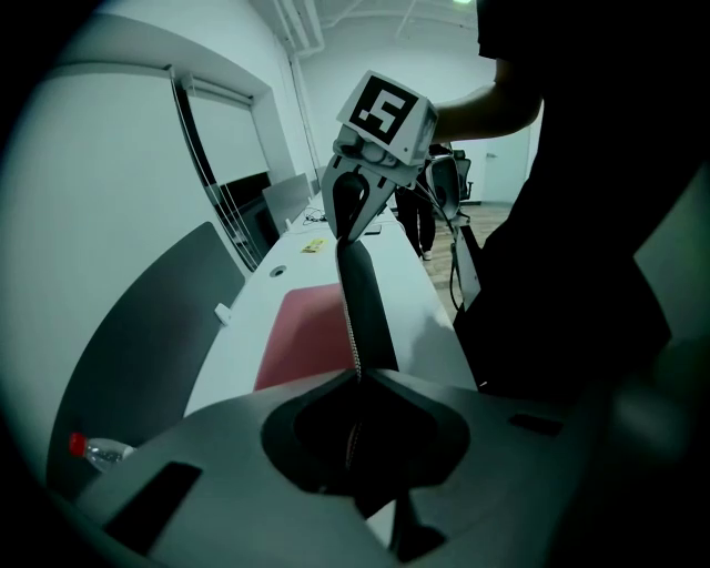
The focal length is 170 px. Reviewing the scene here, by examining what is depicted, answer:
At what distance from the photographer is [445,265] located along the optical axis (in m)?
1.629

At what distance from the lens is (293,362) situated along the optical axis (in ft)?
1.001

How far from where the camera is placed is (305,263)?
579 mm

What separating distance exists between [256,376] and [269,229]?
1.359m

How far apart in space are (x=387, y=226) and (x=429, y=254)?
118.4 cm

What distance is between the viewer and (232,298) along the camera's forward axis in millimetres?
454

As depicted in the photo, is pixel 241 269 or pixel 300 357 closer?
pixel 300 357

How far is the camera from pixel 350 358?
11.68 inches

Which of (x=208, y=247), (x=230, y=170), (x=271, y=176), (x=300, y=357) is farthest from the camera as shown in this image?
(x=271, y=176)

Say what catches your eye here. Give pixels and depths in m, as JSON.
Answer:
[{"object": "desk mat", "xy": [302, 340], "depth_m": 0.342}]

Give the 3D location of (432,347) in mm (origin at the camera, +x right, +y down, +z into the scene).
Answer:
(139, 117, 286)

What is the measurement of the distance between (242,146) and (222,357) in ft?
4.179

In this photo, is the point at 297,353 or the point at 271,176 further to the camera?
the point at 271,176

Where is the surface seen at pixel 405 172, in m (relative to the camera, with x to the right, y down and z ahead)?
(0.053, -0.124, 0.161)

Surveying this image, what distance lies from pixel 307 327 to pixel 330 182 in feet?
0.971

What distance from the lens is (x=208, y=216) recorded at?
1.775ft

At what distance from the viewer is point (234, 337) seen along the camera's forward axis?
37.2cm

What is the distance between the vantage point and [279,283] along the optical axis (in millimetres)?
516
